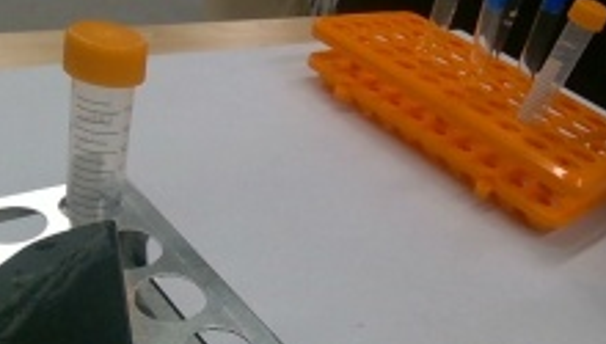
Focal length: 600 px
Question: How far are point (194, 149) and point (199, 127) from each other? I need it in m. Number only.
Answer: 0.029

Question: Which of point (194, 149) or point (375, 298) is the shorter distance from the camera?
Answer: point (375, 298)

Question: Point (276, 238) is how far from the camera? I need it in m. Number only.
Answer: 0.316

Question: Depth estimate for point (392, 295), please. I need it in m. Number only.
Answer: 0.294

